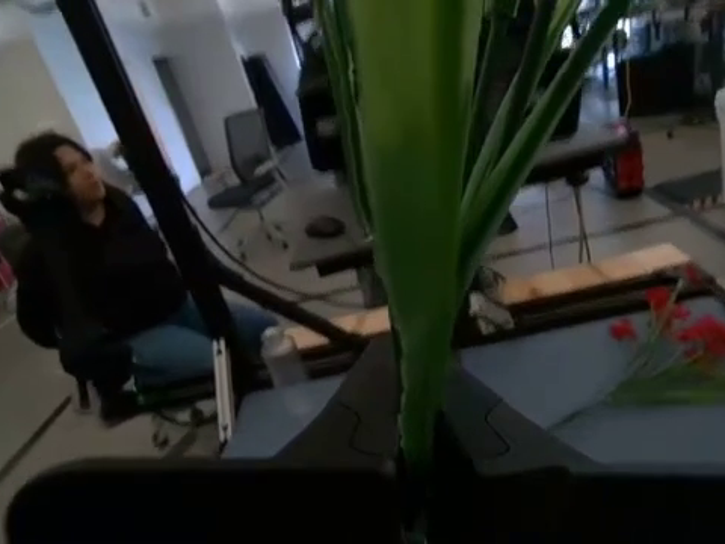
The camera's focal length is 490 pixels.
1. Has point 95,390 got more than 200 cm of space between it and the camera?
No
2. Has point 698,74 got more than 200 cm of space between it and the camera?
Yes
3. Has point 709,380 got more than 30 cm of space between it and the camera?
Yes
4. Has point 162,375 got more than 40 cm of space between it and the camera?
Yes
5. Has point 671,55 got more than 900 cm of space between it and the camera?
No
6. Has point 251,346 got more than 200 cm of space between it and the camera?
No
